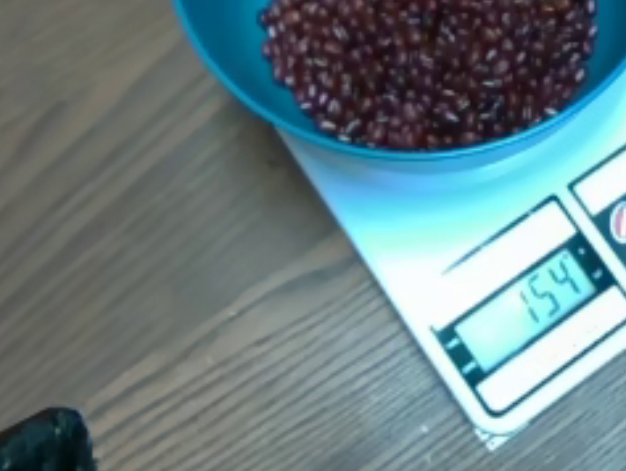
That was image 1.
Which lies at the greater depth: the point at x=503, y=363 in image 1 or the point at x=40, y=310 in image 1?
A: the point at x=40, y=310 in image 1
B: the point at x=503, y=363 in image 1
A: the point at x=40, y=310 in image 1
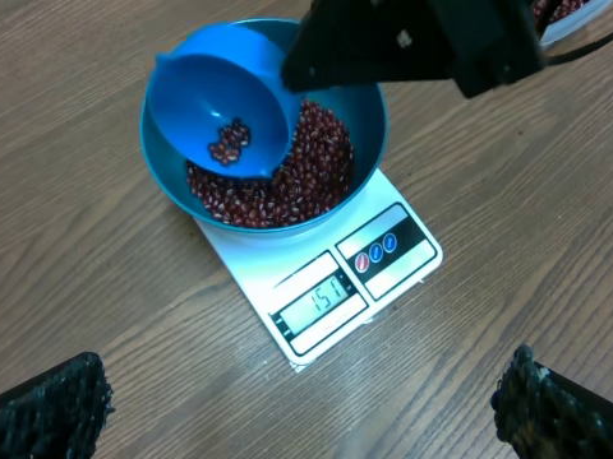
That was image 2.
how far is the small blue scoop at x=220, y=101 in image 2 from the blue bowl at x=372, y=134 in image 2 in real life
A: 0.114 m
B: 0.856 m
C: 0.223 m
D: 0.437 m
A: 0.114 m
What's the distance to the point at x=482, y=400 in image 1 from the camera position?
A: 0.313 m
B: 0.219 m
A: 0.313 m
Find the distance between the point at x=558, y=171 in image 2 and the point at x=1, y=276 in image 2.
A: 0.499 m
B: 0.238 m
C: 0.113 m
A: 0.499 m
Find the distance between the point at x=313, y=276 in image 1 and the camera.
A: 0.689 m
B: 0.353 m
B: 0.353 m
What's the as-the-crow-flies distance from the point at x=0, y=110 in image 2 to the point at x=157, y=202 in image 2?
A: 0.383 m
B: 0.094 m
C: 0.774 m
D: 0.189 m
D: 0.189 m
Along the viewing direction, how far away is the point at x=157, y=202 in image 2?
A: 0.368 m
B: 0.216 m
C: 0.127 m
A: 0.368 m
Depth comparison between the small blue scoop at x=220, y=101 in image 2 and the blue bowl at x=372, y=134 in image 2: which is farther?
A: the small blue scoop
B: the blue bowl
B: the blue bowl
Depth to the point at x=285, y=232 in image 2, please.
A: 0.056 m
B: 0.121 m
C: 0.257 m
C: 0.257 m
